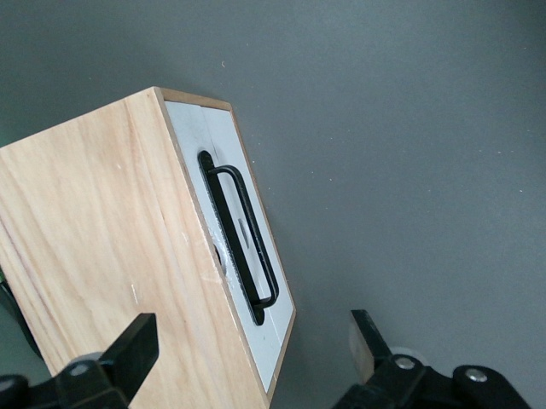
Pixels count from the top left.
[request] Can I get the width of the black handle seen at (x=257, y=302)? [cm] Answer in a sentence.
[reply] The true width of the black handle seen at (x=257, y=302) is 3.7cm.
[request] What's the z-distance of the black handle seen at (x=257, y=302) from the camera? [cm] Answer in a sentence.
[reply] From where the picture was taken, the black handle seen at (x=257, y=302) is about 37.5cm away.
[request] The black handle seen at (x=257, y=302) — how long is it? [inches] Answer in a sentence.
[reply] Lengthwise, the black handle seen at (x=257, y=302) comes in at around 6.5in.
